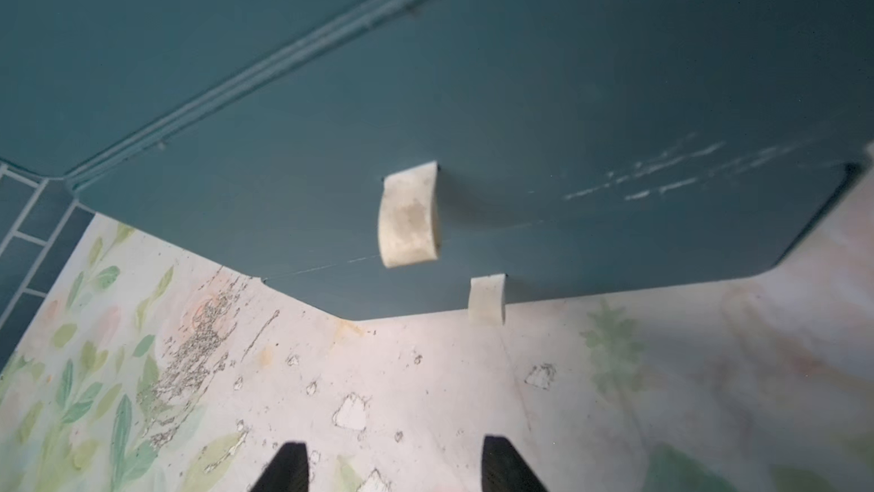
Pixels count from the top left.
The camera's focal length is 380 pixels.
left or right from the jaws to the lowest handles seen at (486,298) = Right.
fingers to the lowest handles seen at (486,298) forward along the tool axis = 56 millimeters.
